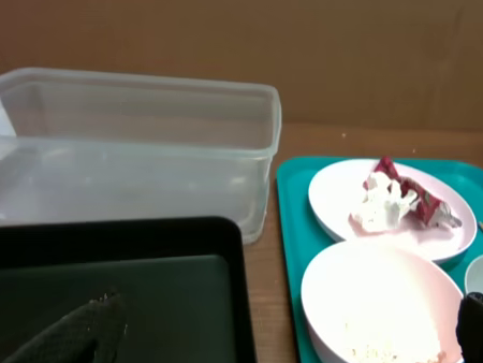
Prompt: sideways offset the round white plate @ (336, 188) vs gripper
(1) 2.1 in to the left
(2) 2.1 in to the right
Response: (2) 2.1 in to the right

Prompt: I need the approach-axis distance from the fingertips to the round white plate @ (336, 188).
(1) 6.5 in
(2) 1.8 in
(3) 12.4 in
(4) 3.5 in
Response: (3) 12.4 in

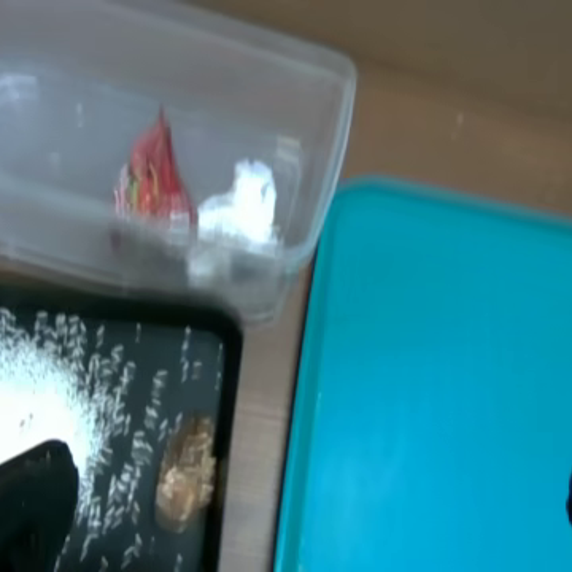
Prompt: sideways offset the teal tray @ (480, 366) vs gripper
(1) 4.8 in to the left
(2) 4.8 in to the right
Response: (2) 4.8 in to the right

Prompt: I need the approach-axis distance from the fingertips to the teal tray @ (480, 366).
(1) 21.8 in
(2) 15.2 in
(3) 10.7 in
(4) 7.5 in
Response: (3) 10.7 in

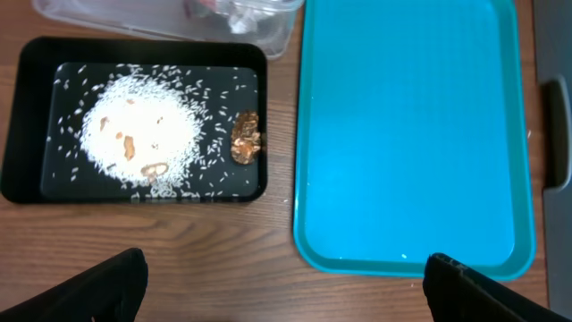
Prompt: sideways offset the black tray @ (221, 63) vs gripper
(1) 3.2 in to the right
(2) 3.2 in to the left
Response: (2) 3.2 in to the left

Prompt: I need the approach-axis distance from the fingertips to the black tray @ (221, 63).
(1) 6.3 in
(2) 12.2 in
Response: (2) 12.2 in

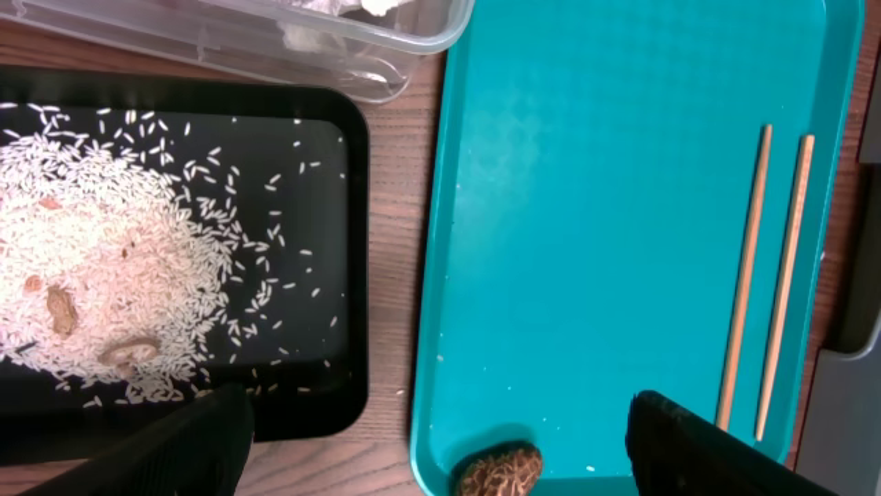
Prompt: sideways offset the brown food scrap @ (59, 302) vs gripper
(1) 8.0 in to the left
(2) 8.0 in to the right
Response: (1) 8.0 in to the left

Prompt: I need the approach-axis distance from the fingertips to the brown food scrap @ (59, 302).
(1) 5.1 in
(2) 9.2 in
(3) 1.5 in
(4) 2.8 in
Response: (1) 5.1 in

